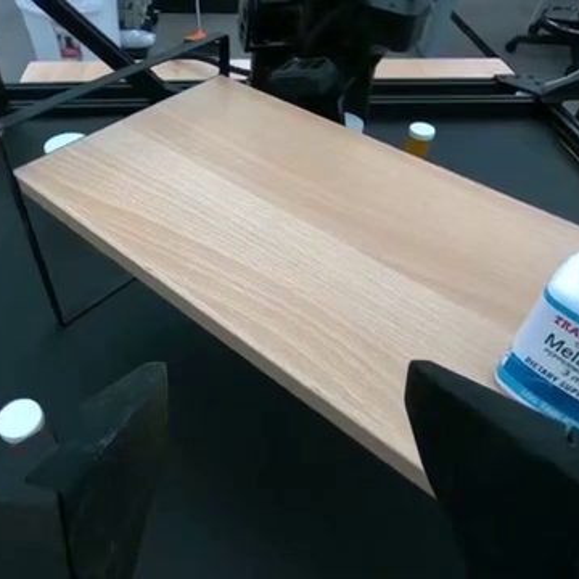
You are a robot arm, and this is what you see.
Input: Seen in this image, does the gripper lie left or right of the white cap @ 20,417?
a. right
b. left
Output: a. right
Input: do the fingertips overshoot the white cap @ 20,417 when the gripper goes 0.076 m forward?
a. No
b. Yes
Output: a. No
